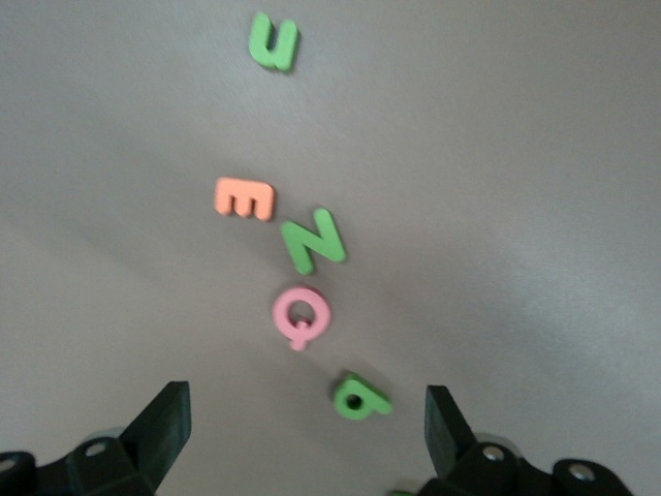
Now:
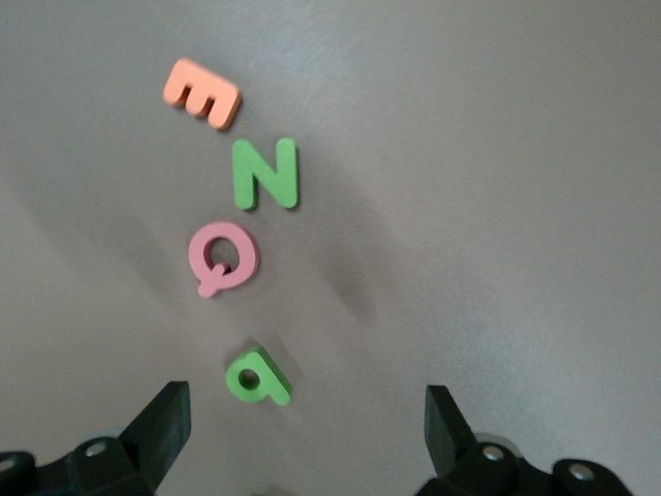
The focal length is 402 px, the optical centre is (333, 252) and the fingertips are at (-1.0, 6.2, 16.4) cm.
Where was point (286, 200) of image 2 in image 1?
[336, 256]
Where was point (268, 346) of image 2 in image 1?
[359, 371]
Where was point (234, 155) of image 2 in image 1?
[284, 234]
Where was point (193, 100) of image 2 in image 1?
[239, 205]
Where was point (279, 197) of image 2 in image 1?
[330, 256]
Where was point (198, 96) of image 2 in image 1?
[242, 201]
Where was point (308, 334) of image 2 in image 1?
[388, 352]
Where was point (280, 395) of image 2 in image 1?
[382, 406]
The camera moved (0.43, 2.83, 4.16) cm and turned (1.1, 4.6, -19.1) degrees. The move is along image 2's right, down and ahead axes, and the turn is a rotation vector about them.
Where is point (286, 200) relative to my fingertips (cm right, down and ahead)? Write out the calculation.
Same point in image 1: (336, 256)
Lens distortion: small
With the camera's turn undone = (336, 256) rotated by (-1.1, -4.6, 19.1) degrees = (302, 259)
Shift in y = 259 − 200 = 59 px
Pixels from centre = 259 − 252 = 7 px
Depth = (focal length × move down − pixels from centre × move ahead) ÷ shift = (402 × 2.83 − 7 × 4.16) ÷ 59 = (1137.66 − 29.12) ÷ 59 = 1108.54 ÷ 59 = 18.8 cm
Right of the camera = (x − centre x) × depth ÷ focal length = (286 − 333) × 18.8 ÷ 402 = -2.2 cm
Down from the camera = (y − centre y) × depth ÷ focal length = (200 − 252) × 18.8 ÷ 402 = -2.4 cm
From the fingertips = (right, down, depth) − fingertips = (-2.2, -2.4, 18.8) − (-1.0, 6.2, 16.4) = (-1.2, -8.6, 2.4) cm
Between the fingers? no
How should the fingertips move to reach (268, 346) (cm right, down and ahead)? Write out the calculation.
Same point in image 1: (359, 371)
Lens distortion: small
With the camera's turn undone = (359, 371) rotated by (-1.1, -4.6, 19.1) degrees = (285, 376)
Shift in y = 376 − 346 = 30 px
Pixels from centre = 376 − 252 = 124 px
Depth = (focal length × move down − pixels from centre × move ahead) ÷ shift = (402 × 2.83 − 124 × 4.16) ÷ 30 = (1137.66 − 515.84) ÷ 30 = 621.82 ÷ 30 = 20.7 cm
Right of the camera = (x − centre x) × depth ÷ focal length = (268 − 333) × 20.7 ÷ 402 = -3.3 cm
Down from the camera = (y − centre y) × depth ÷ focal length = (346 − 252) × 20.7 ÷ 402 = 4.8 cm
From the fingertips = (right, down, depth) − fingertips = (-3.3, 4.8, 20.7) − (-1.0, 6.2, 16.4) = (-2.3, -1.4, 4.3) cm
Between the fingers? no
